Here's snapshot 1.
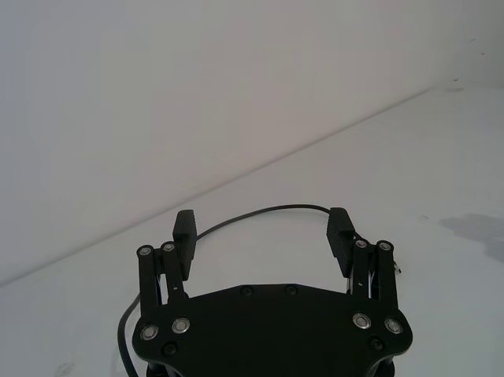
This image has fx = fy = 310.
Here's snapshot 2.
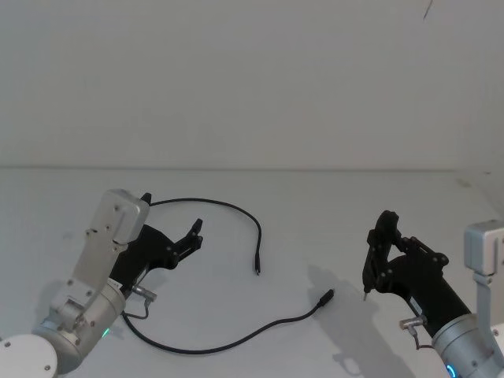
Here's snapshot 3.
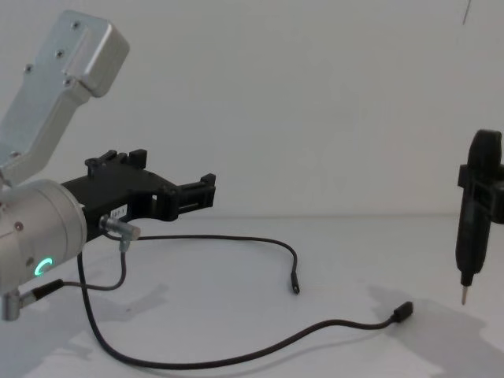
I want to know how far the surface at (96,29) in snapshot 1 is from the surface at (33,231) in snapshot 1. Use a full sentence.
Between the surface at (96,29) in snapshot 1 and the surface at (33,231) in snapshot 1, the distance is 260 mm.
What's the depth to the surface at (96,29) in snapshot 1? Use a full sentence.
The estimated depth of the surface at (96,29) in snapshot 1 from the camera is 354 mm.
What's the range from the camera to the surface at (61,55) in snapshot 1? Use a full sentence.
The z-distance from the camera to the surface at (61,55) in snapshot 1 is 345 mm.
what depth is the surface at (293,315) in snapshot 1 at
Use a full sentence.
From where the picture was taken, the surface at (293,315) in snapshot 1 is about 108 mm away.
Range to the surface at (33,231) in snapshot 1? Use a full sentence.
Along the camera's viewing axis, the surface at (33,231) in snapshot 1 is 388 mm out.
